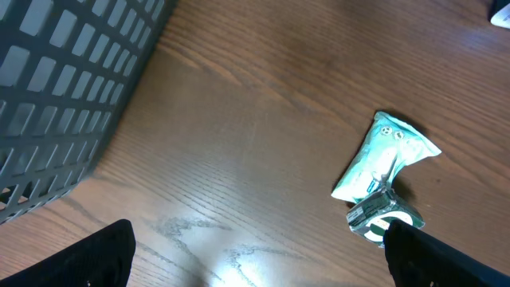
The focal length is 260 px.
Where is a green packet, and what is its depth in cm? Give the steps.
Location: (383, 207)
Opposite edges: (357, 234), (407, 203)
Size in pixels = sqrt((407 - 357)**2 + (234 - 203)**2) = 59 px
Actual size ~ 6.7 cm
Depth = focal length * actual size / size in pixels = 260 * 6.7 / 59 = 29.5 cm
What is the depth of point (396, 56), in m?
0.335
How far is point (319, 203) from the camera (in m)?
0.342
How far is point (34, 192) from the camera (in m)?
0.232
